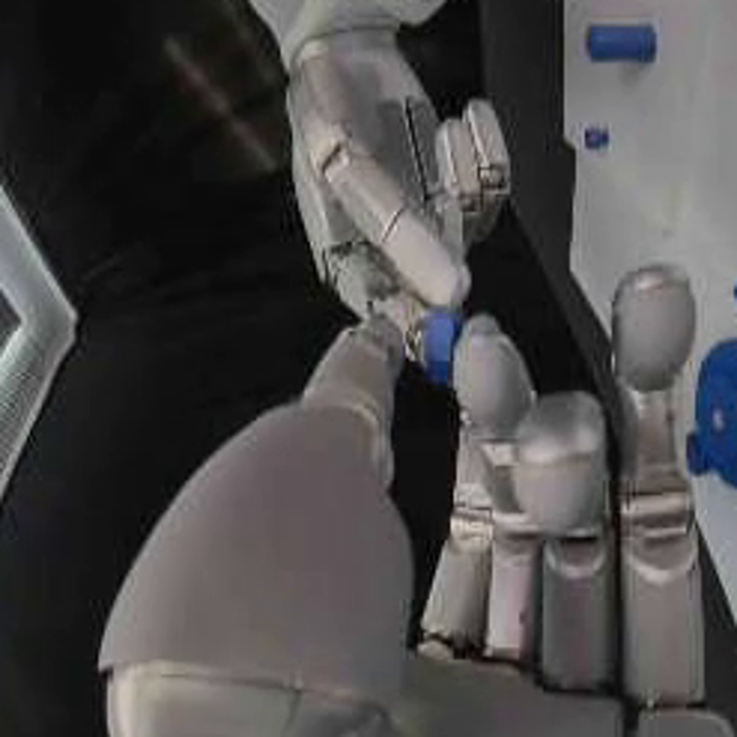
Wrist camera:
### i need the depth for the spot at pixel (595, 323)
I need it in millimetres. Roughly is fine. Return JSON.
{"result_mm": 359}

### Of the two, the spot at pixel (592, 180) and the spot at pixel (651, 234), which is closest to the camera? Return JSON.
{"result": "spot at pixel (651, 234)"}

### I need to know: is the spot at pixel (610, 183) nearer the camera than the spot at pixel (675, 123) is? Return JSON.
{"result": false}

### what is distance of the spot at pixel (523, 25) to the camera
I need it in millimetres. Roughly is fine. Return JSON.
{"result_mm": 402}

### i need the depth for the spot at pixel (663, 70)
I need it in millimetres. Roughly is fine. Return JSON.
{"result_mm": 163}

